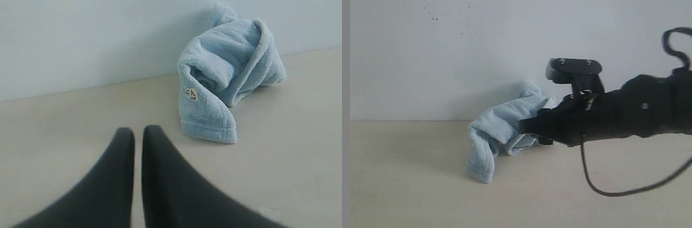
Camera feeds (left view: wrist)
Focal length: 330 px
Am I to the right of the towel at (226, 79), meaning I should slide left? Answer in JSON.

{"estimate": false}

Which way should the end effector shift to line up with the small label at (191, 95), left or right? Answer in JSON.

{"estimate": "right"}

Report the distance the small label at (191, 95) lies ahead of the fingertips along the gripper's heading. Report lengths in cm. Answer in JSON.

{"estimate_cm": 34.9}

